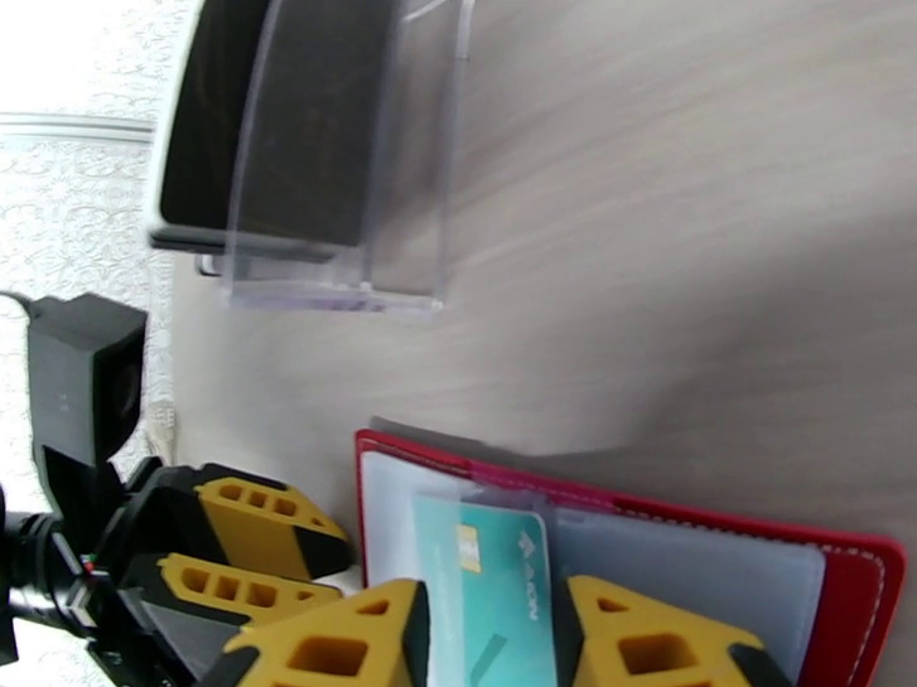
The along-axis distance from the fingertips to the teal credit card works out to 1.8 centimetres.
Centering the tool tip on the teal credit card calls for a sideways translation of 0.6 centimetres to the left.
